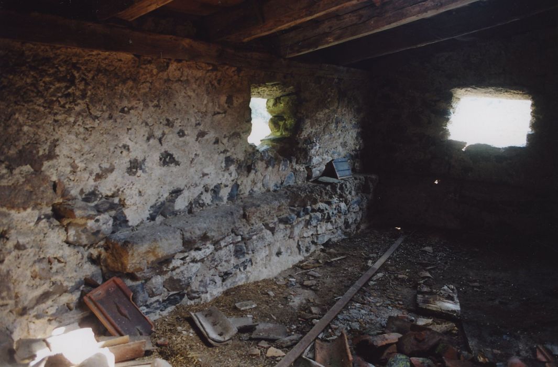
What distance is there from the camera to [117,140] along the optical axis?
2418 millimetres

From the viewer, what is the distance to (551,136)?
165 inches

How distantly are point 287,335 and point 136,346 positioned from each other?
107cm

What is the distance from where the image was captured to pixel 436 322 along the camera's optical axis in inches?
112

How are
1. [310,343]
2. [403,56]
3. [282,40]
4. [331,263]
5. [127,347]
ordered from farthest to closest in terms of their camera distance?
[403,56] > [331,263] > [282,40] > [310,343] > [127,347]

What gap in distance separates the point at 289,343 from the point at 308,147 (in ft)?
7.62

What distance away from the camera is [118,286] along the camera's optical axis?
2.39 metres

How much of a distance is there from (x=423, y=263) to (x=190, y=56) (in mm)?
3297

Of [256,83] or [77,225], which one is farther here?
[256,83]

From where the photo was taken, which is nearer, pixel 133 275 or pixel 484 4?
pixel 133 275

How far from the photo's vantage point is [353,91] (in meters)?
4.84

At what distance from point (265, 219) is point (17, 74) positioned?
2193 millimetres

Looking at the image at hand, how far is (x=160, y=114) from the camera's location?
8.67 feet

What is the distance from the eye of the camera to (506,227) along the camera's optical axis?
15.1ft

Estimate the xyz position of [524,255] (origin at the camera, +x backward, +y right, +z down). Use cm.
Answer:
(-420, 296, 87)

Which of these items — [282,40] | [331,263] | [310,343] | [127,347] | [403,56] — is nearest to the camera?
[127,347]

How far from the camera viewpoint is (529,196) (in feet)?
14.5

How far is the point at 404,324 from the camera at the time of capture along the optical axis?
2.77 metres

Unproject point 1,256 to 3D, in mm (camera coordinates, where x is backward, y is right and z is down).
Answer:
(-1978, -1580, 413)

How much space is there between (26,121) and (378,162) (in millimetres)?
4543

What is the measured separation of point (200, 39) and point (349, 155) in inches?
112

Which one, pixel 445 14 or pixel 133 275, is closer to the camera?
pixel 133 275

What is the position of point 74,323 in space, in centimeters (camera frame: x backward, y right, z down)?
(-224, -132, 90)
